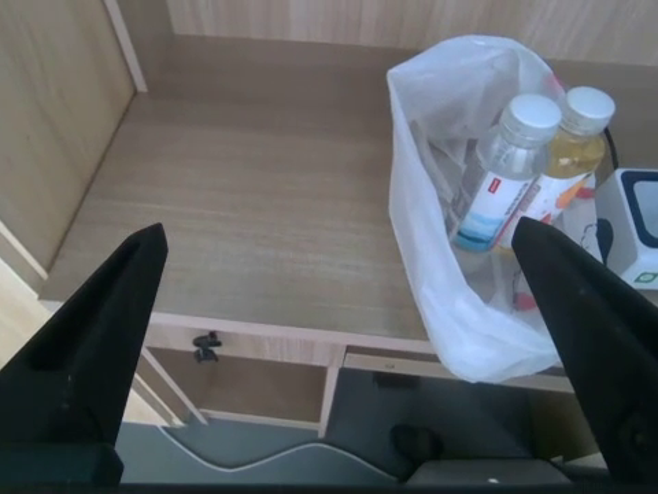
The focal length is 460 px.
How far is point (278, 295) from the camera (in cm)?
45.7
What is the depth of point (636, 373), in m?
0.082
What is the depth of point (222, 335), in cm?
50.0
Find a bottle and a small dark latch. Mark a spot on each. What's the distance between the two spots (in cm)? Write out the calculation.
Bottle: pixel (507, 158), depth: about 34.3 cm
Small dark latch: pixel (206, 342), depth: about 48.4 cm
Offset in the image plane: about 30.0 cm
Depth offset = 48.4 - 34.3 = 14.1 cm
Distance = sqrt(offset in the image plane^2 + depth offset^2) = sqrt(30.0^2 + 14.1^2) = 33.1 cm
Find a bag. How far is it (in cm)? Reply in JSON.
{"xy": [455, 84], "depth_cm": 51.2}
